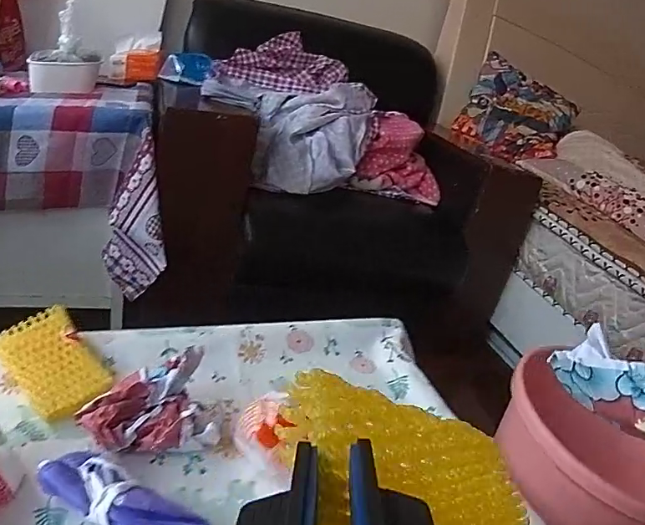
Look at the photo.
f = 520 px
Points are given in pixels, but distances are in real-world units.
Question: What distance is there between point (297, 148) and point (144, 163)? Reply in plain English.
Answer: Point (297, 148) and point (144, 163) are 0.343 metres apart.

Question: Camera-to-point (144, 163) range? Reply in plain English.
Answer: Along the camera's viewing axis, point (144, 163) is 0.894 metres out.

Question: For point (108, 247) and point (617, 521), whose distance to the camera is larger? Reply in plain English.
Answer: Of the two, point (108, 247) and point (617, 521), the farther is point (108, 247).

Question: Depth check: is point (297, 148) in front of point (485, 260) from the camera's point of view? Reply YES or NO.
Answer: YES

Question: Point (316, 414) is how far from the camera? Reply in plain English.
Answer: Looking through the camera, point (316, 414) is about 0.141 metres away.

